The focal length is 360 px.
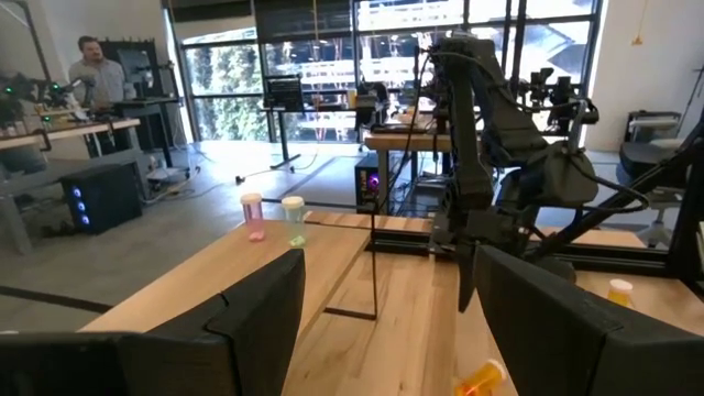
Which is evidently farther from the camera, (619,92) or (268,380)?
(619,92)

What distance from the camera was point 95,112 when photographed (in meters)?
3.289

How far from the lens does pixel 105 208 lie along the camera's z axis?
2.969 m

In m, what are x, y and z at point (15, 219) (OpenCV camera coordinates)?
(-2.511, 0.134, 2.604)

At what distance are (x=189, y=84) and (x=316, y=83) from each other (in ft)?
6.216

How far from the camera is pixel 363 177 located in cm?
281.1

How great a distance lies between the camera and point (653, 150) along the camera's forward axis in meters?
2.217

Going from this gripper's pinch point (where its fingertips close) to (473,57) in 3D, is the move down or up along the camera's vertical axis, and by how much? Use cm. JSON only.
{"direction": "up", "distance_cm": 24.7}

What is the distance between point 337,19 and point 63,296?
12.980 ft

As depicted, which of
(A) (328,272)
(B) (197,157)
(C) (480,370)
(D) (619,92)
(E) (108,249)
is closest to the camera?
(A) (328,272)

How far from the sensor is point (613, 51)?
13.060 feet

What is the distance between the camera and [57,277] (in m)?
2.284

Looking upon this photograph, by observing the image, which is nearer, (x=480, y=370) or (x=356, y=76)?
(x=480, y=370)

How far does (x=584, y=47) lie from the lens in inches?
163.65

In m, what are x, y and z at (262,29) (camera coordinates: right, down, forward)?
(-1.225, -2.260, 4.645)

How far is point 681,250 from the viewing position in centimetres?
59.1

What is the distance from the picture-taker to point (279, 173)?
431.3cm

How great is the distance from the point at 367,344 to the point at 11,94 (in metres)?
3.648

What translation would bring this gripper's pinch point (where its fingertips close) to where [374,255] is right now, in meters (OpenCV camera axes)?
(0.028, 0.091, 0.612)

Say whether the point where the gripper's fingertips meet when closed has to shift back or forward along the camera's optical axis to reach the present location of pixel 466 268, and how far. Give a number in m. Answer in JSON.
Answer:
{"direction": "forward", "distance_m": 0.362}

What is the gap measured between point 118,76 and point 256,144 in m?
1.940

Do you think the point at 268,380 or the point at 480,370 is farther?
the point at 480,370

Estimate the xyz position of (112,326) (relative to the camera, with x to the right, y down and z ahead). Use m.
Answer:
(-0.224, 0.115, 0.324)

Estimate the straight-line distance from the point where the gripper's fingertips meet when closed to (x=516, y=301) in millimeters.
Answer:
39

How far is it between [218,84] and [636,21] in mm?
5145

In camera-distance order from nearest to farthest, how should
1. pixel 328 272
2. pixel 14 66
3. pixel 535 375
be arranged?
pixel 535 375
pixel 328 272
pixel 14 66

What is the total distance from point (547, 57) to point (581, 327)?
5.124 metres
